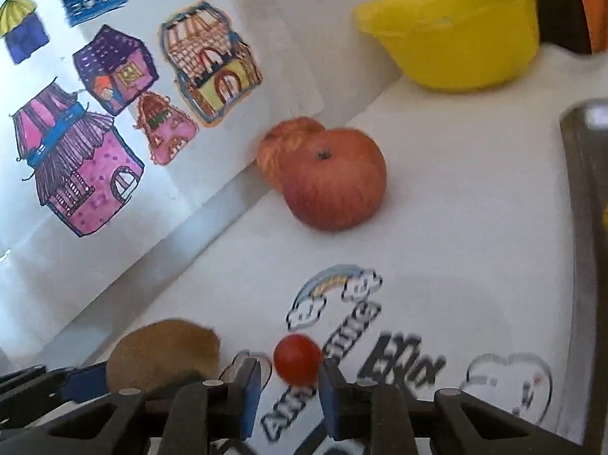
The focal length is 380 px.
[request] Quick check: width of the redder apple at x=335, y=177, in cm?
[reply] 6.8 cm
[request] What is the depth value of the yellow scalloped bowl at x=460, y=28, in cm?
[reply] 24.3 cm
[request] Find the distance between the redder apple at x=335, y=177 and the camera. Measure in cm.
[reply] 22.3 cm
